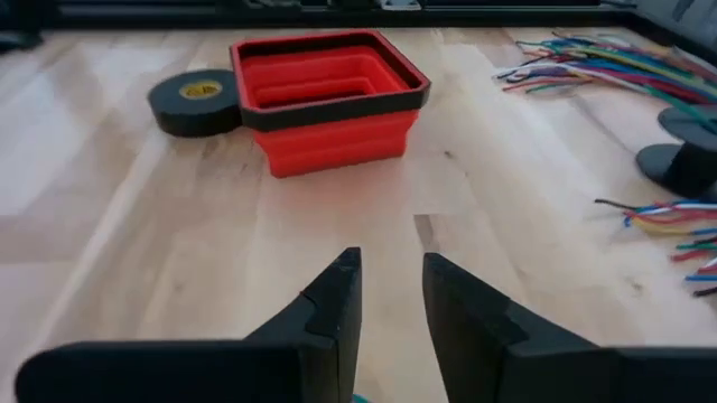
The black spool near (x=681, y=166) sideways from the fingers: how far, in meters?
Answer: Right by 0.192 metres
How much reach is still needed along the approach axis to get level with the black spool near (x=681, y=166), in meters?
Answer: 0.125 metres
